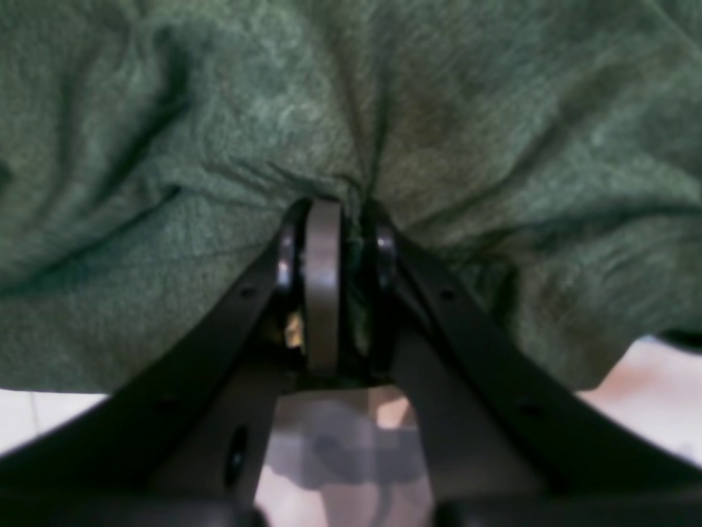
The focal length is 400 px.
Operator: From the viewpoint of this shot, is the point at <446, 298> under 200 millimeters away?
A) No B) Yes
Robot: B) Yes
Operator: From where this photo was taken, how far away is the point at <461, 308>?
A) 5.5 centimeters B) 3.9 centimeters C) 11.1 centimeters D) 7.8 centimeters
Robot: D) 7.8 centimeters
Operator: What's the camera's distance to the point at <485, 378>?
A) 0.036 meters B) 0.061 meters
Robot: B) 0.061 meters
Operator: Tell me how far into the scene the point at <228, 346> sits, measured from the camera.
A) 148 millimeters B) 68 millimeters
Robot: B) 68 millimeters
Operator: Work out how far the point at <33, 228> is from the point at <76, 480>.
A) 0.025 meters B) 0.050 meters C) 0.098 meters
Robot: C) 0.098 meters
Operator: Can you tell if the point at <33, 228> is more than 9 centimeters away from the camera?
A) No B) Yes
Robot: B) Yes
